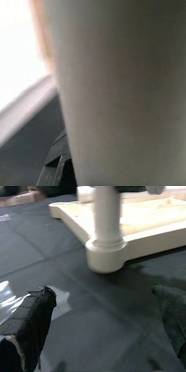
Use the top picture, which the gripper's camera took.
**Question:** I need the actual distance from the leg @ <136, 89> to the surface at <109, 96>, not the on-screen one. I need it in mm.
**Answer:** around 7 millimetres

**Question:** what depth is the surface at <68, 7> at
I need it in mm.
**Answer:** around 36 millimetres

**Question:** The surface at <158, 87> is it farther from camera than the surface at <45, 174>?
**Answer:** nope

